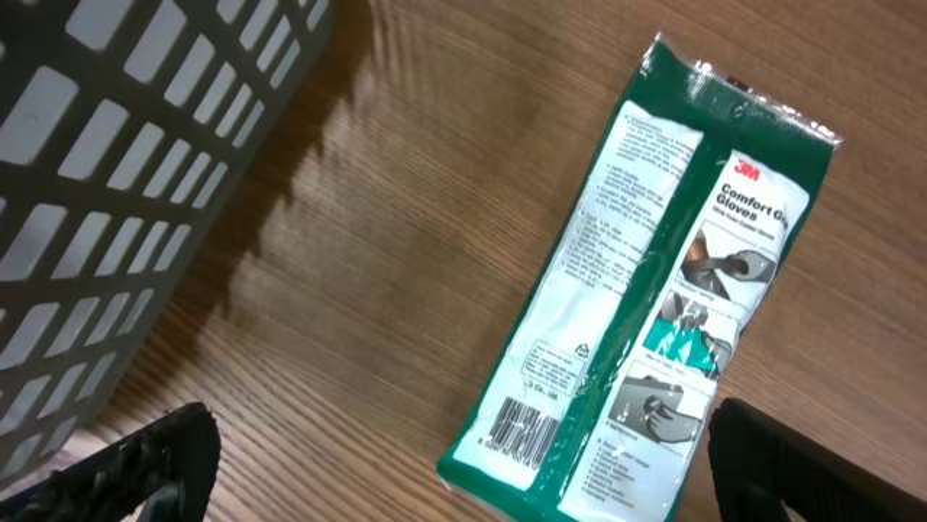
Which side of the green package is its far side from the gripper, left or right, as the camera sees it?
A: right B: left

A

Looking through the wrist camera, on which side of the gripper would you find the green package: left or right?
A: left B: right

B

